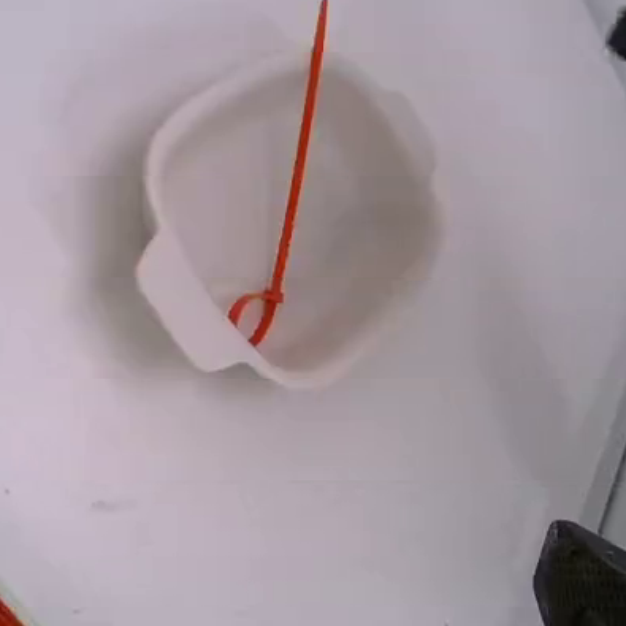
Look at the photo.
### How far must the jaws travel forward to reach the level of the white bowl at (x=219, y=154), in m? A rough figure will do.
0.27 m.

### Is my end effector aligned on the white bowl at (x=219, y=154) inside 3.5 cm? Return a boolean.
True

